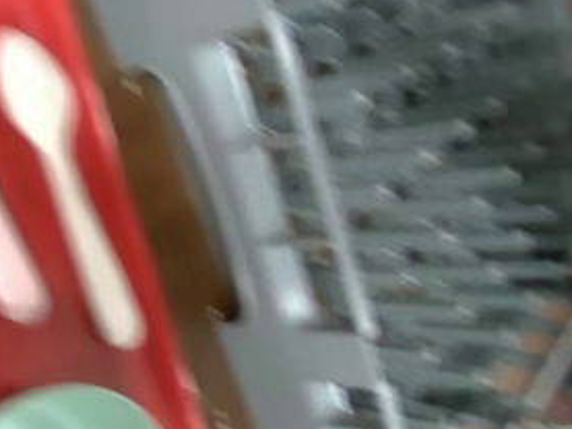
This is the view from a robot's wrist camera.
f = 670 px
how far away is the surface at (15, 427) from the surface at (9, 11)
Approx. 187 mm.
From this vantage point, how far off is the surface at (9, 11)?
Approx. 300 mm.
What's the distance to the surface at (15, 427) from the camera position?
Approx. 285 mm.
